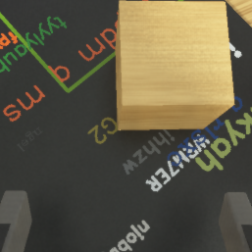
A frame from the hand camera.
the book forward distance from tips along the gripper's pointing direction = 3cm
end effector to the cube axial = 3cm
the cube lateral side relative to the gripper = right
